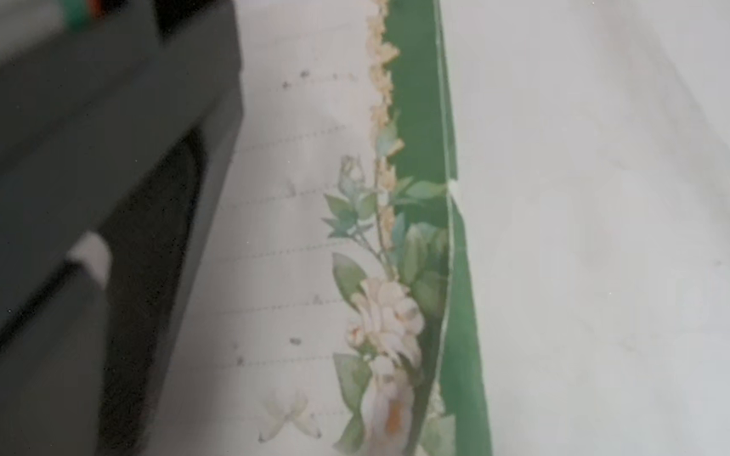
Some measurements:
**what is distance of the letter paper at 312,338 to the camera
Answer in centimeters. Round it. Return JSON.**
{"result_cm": 11}

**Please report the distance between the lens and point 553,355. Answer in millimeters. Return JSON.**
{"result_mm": 98}

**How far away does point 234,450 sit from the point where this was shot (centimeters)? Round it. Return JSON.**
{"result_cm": 11}

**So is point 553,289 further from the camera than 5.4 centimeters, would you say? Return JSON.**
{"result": true}

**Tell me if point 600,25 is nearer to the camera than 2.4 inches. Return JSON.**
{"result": false}

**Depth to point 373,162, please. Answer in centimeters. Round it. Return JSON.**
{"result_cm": 11}

